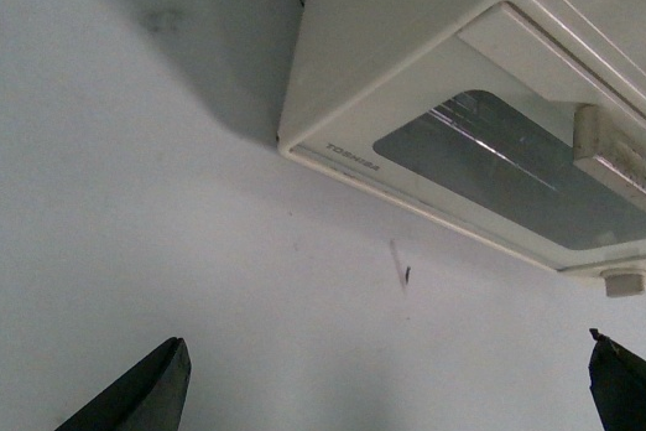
**Question:** What forward distance along the approach axis separates the fingertips from the cream-white oven at (517, 87)?
**Answer:** 0.14 metres.

**Question:** Find how much the cream-white oven at (517, 87) is above or below the end effector axis, per the wrist camera.
**Answer:** Up by 0.02 metres.

**Question:** Tell me if the cream-white oven at (517, 87) is further right than the fingers. Write 1 for yes and 0 for no.
**Answer:** 1

